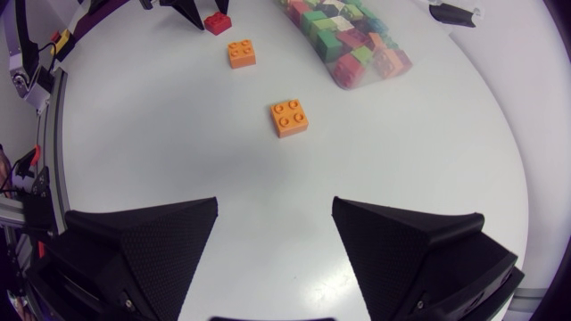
Query: Taking image rows numbered from the bottom, is the row of the red duplo brick seen at [217, 22] minus the row of the orange brick seen at [288, 115] negative or positive?
Result: positive
Query: Suppose the photo is turned upside down. Does the orange brick seen at [288, 115] end up nearer the top than the red duplo brick seen at [217, 22]?
Result: yes
